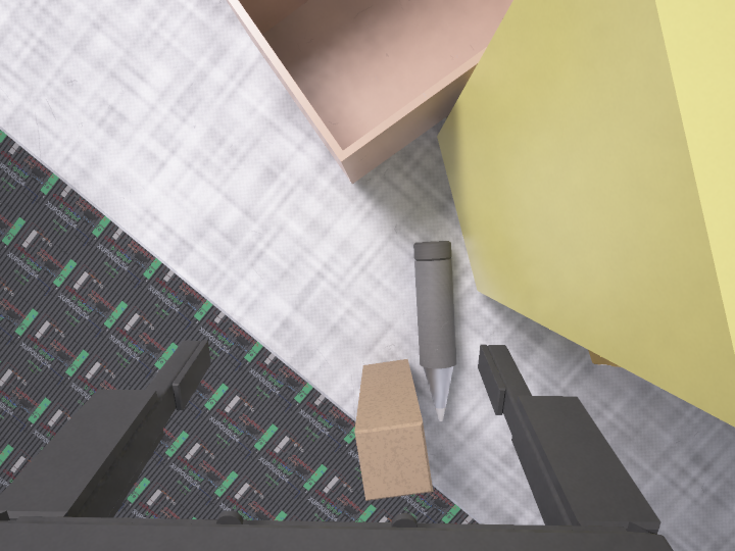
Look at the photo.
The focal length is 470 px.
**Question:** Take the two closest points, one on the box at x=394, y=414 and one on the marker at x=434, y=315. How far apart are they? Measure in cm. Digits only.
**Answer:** 0.5

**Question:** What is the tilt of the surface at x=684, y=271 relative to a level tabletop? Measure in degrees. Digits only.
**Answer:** 90

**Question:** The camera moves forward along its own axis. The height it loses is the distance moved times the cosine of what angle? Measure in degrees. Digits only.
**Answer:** 5

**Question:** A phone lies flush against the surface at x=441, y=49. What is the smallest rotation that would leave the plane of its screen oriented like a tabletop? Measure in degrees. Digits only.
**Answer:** 0

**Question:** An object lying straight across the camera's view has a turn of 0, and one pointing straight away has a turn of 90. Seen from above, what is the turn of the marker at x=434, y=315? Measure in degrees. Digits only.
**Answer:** 87

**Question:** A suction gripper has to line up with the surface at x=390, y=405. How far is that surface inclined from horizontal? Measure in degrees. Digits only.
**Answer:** 90

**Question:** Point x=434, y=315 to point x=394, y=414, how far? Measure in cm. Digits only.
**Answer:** 6.5

